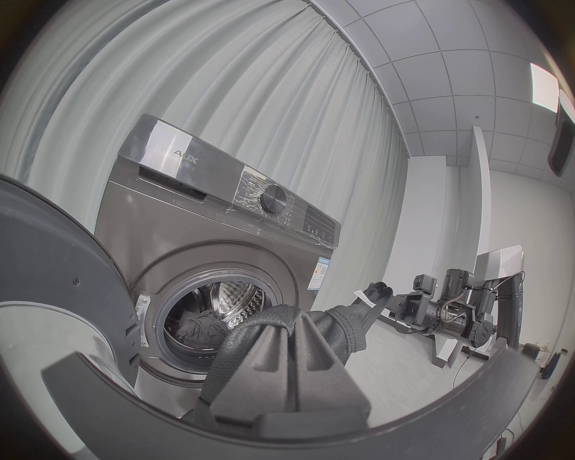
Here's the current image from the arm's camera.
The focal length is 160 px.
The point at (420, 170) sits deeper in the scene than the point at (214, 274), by 1874 mm.
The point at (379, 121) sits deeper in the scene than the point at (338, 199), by 321 mm.
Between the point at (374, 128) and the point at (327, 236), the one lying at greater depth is the point at (374, 128).
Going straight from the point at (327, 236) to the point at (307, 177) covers 621 mm.
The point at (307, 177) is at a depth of 983 mm.
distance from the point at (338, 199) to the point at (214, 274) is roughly 1083 mm
